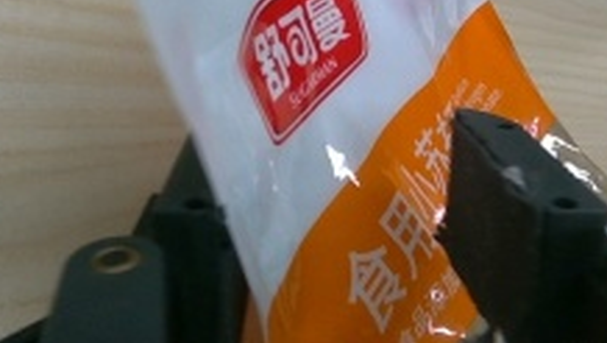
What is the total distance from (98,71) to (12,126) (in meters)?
0.02

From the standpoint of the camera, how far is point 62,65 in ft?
0.38

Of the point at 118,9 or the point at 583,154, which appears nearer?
the point at 118,9

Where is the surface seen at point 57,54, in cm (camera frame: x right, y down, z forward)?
(-4.8, -2.3, 11.5)

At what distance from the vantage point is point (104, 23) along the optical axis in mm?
124

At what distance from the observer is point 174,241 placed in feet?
0.24

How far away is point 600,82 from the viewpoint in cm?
27.6

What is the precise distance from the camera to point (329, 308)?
0.10 metres

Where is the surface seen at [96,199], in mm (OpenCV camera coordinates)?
(-37, 5, 108)

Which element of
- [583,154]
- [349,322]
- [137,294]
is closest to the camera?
[137,294]

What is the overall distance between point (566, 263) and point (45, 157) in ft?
0.28

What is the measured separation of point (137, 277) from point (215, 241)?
0.01m

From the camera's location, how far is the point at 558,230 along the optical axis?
0.239 feet

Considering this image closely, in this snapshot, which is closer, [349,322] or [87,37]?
[349,322]

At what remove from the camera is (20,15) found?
0.11 m

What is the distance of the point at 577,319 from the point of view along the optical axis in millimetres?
77

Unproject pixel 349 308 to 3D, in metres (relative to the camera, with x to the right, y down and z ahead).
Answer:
(0.007, 0.022, 0.101)

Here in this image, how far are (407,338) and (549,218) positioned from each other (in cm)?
4.4

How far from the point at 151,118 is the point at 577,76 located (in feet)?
0.69

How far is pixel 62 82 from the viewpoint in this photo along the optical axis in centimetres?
11.3

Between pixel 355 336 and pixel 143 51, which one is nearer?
pixel 355 336

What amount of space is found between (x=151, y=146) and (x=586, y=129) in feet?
0.63

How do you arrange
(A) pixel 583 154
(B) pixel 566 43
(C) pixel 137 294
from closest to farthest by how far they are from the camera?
(C) pixel 137 294
(A) pixel 583 154
(B) pixel 566 43
